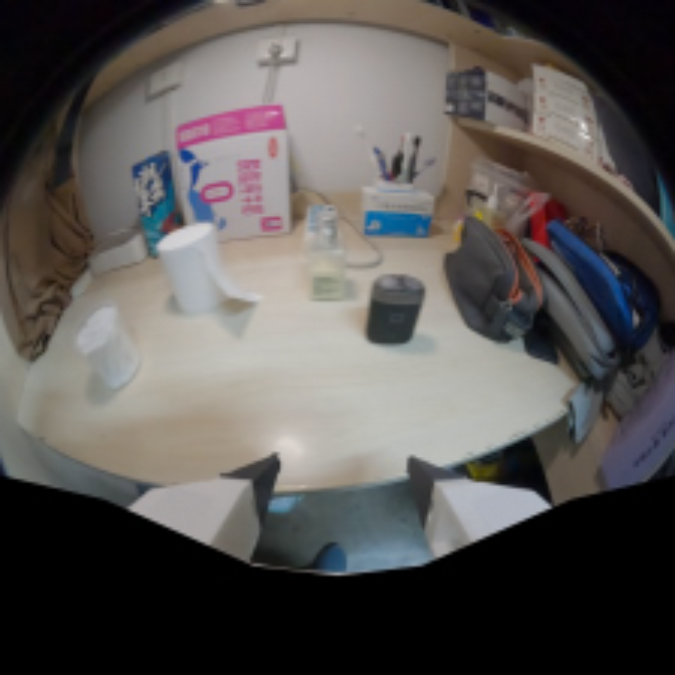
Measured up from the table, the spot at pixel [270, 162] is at 6.3 in.
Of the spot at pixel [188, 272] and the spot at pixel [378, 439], the spot at pixel [378, 439] is lower.
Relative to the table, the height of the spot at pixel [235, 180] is 5.2 in.
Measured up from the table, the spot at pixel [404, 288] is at 3.0 in.
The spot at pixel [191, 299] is 1.0 in above the table.
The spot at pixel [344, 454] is 0.0 in above the table.
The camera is 8.6 in above the table.
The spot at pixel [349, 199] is 1.4 in above the table.
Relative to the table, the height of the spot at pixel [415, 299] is 2.7 in.
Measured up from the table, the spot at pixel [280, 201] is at 3.0 in.
